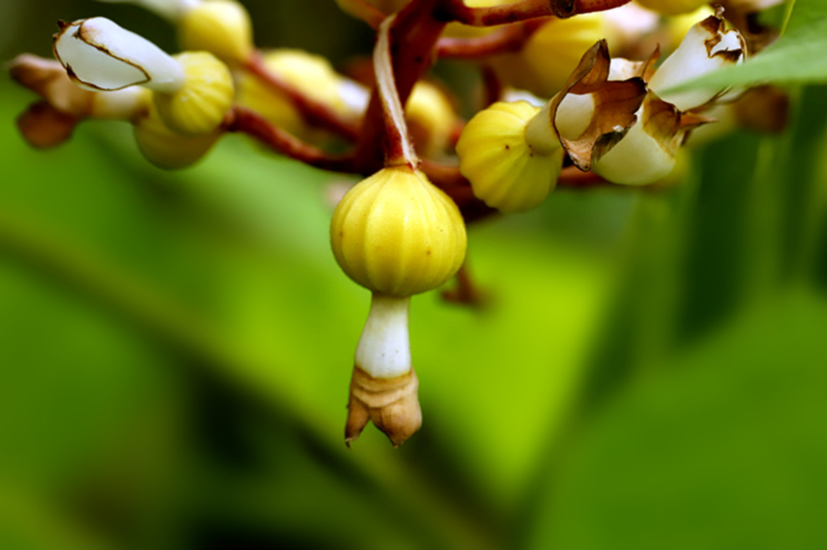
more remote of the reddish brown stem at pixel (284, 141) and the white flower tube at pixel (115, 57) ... the reddish brown stem
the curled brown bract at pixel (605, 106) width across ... 0.01m
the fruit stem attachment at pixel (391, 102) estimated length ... 0.02m
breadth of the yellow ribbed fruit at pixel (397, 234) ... 0.02m
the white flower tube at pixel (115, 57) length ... 0.02m
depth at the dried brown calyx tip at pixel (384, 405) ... 0.18m
